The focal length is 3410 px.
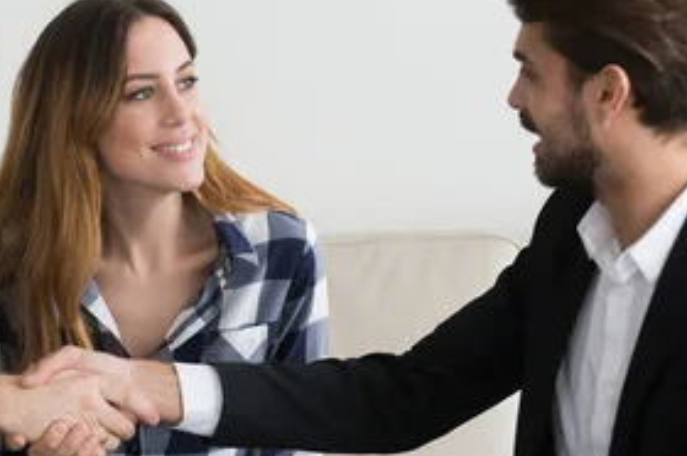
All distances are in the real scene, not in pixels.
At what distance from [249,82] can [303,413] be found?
1405 mm

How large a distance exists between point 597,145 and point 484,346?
50cm

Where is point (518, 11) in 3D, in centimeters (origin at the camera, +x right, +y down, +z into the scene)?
(20, -25, 390)

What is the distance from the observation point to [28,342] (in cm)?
448

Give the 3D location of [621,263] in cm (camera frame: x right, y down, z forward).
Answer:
(31, 4, 379)

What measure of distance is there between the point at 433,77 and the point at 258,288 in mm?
1180

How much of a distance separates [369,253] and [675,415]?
145 centimetres

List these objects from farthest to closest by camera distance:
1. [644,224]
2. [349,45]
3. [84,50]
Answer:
[349,45]
[84,50]
[644,224]

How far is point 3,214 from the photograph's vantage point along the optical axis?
4.59 m

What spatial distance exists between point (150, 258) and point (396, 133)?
1.06m

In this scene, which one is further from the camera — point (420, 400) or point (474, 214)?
point (474, 214)

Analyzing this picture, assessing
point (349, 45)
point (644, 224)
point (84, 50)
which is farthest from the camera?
point (349, 45)

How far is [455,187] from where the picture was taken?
5648mm

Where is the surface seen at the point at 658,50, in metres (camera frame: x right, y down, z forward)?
(0.34, -0.19, 3.65)

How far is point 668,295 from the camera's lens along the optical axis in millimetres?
3661

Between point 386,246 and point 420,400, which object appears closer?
point 420,400

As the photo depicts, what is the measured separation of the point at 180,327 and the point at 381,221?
1178 millimetres

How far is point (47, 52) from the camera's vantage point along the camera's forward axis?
15.0 feet

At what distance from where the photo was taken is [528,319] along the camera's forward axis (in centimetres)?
404

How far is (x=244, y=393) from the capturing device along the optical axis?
4.22 metres

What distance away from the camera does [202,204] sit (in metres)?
4.68

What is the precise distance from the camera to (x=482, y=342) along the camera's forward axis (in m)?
4.21
